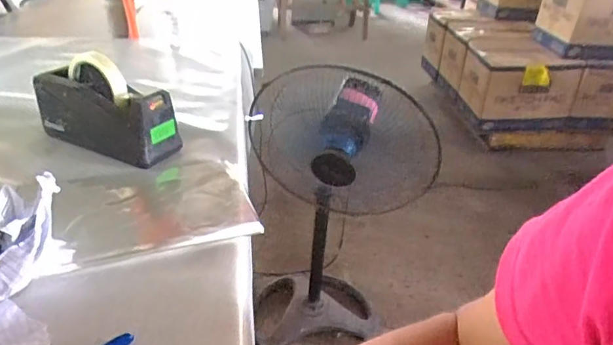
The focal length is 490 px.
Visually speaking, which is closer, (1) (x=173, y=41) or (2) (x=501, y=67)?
(1) (x=173, y=41)

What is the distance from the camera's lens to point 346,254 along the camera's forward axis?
163.8 cm

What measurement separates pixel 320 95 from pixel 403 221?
934 mm

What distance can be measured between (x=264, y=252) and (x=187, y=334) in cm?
121.0

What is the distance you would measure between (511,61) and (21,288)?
1.86 meters

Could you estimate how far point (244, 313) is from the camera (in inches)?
17.88

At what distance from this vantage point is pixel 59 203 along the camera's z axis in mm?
627

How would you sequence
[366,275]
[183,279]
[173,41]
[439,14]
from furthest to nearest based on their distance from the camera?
[439,14] → [366,275] → [173,41] → [183,279]

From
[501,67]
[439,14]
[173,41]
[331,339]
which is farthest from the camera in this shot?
[439,14]

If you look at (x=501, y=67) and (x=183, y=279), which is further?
(x=501, y=67)

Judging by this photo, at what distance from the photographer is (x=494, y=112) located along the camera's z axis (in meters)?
1.99

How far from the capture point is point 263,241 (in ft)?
5.35

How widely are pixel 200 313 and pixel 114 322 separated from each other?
73mm

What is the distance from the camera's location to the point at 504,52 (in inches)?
75.52

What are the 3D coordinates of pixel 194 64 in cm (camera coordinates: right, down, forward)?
(-24.6, -23.6, 106.6)

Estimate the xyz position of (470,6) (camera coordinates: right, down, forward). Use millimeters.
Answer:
(846, -856, 2513)

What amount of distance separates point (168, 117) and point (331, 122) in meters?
0.39

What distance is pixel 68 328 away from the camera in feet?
1.35

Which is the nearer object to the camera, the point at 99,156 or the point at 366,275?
the point at 99,156

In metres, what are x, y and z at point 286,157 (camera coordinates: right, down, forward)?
(-0.044, -0.034, 1.071)

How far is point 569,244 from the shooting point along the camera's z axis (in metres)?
0.26

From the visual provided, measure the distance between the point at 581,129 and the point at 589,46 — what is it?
1.249ft

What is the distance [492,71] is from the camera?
6.284 feet
